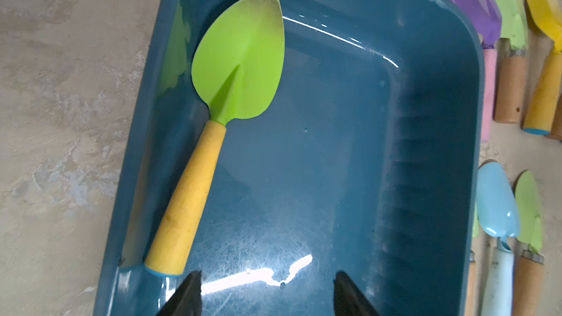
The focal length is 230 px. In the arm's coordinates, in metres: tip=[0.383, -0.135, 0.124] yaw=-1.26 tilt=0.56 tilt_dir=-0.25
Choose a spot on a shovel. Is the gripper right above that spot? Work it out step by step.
Shovel: pixel (239, 55)
Going straight down, the gripper lands at: (232, 197)
Error right in the picture ~ 0.003 m
Error up in the picture ~ 0.108 m
Picture right, in the arm's axes = (cos(yaw), sin(yaw)) = (cos(-1.26), sin(-1.26)) = (0.306, -0.952)
Picture up, in the arm's axes = (-sin(yaw), cos(yaw)) = (0.952, 0.306)
Move = error right * picture right + error up * picture up = 0.003 * (0.306, -0.952) + 0.108 * (0.952, 0.306) = (0.104, 0.030) m
New position = tip + move = (0.383, -0.135) + (0.104, 0.030) = (0.487, -0.105) m
Length of the move = sqrt(0.104**2 + 0.030**2) = 0.108 m
Lined up (within 0.02 m)? 0.108 >= 0.02, so no
